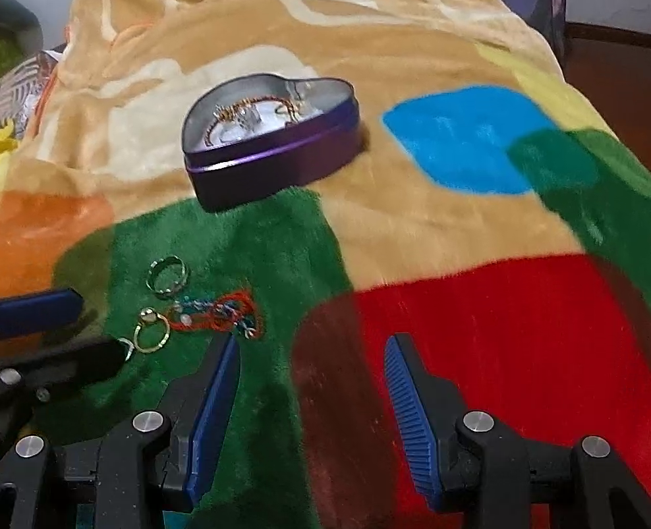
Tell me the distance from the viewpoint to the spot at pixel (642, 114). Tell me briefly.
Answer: About 41.4 in from the camera.
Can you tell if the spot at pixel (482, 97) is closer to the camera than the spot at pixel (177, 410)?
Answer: Nope
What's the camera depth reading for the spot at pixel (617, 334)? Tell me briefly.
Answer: Estimated at 5.1 in.
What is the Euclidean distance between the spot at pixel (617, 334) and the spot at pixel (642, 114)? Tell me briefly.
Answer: The distance is about 58.4 in.
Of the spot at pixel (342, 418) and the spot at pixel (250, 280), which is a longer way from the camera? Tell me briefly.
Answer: the spot at pixel (250, 280)
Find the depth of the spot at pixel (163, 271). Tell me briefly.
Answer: It's roughly 7.3 in from the lens.
